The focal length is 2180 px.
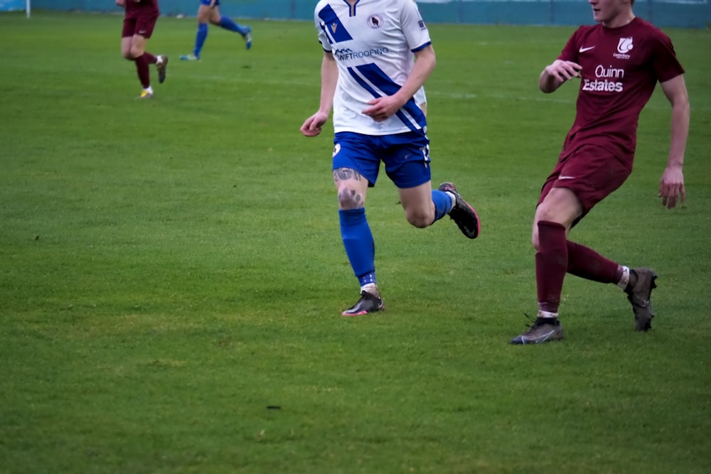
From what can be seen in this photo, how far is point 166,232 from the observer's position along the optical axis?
16.8m

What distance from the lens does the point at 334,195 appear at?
20.0 metres

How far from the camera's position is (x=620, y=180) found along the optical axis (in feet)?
37.1

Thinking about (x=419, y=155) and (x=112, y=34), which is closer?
(x=419, y=155)

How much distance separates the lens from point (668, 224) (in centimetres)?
1795

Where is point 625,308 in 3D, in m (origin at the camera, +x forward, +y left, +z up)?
(12.81, -1.59, -0.42)

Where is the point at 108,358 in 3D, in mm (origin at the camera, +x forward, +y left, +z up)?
(10359, 1175, -578)

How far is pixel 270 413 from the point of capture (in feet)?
29.1

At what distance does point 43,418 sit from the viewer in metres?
8.72

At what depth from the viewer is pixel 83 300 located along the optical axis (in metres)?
12.7

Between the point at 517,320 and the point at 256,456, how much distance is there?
14.4 ft

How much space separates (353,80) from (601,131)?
1937 mm

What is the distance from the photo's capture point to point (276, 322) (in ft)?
38.8

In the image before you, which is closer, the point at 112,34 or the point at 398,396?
the point at 398,396

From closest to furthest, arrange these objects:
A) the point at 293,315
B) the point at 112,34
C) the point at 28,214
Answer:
the point at 293,315
the point at 28,214
the point at 112,34

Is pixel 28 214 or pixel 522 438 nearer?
pixel 522 438

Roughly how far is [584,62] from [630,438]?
3301mm

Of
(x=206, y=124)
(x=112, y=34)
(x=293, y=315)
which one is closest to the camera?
(x=293, y=315)

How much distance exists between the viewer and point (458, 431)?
337 inches

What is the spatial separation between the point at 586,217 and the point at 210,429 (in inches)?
402

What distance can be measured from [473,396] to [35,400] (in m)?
1.88

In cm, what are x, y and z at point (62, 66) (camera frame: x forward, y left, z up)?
(4150, 559, 325)

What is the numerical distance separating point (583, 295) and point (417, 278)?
4.10 feet
